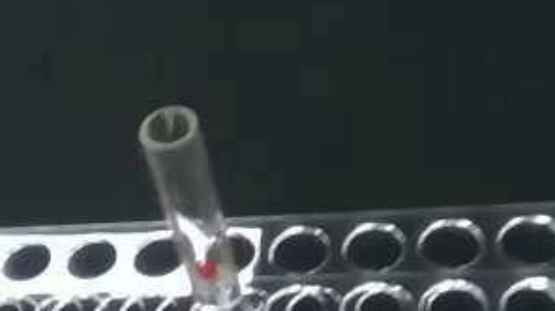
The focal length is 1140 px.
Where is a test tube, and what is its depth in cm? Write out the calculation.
Location: (171, 139)
Edge pixels: (185, 266), (231, 251)
Apparent span = sqrt((231 - 185)**2 + (266 - 251)**2) = 48 px
Physical span ~ 1.4 cm
Distance from the camera = focal length * physical span / apparent span = 1140 * 1.4 / 48 = 33.2 cm
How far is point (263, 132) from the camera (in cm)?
50.3
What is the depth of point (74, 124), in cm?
53.4
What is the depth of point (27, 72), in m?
0.568
